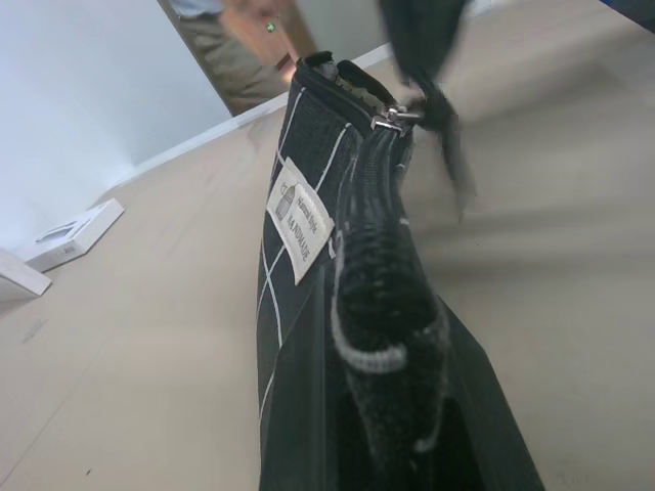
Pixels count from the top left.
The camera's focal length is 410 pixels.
Is the small white label located at [300, 220] more remote from the camera than point [202, 86]? True or false?
false

What's the distance to point [89, 377] from the camera position?
26.3 cm

Could you figure out which of point [608, 298] and point [608, 49] is farther away?
point [608, 49]

Give me the direct distance from the small white label located at [300, 220] to point [202, 86].
87.1 cm

I need to know which is nearer the camera, point [621, 387] or point [194, 267].
point [621, 387]

Point [582, 114] is how far from the camera?
22.2 cm

